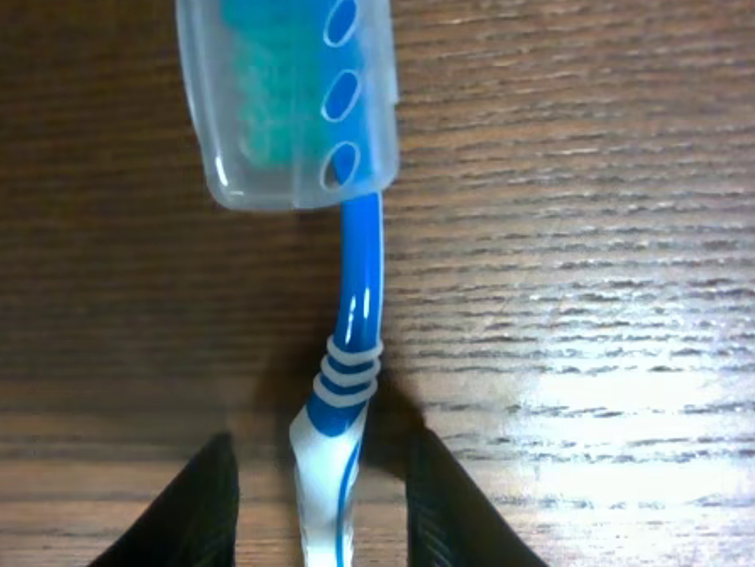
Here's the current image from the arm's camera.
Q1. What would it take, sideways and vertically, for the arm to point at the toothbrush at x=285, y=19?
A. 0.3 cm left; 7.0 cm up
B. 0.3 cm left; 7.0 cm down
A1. A. 0.3 cm left; 7.0 cm up

